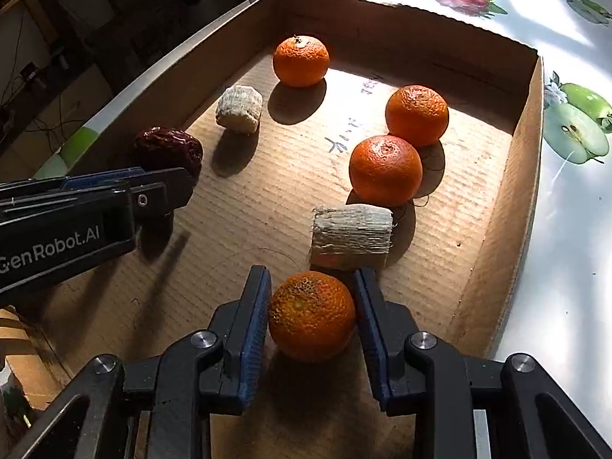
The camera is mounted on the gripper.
Q: Width of the pale chunk please.
A: 30 mm
Q: Looking at this photo, what's the depth of the pale chunk?
A: 123 mm
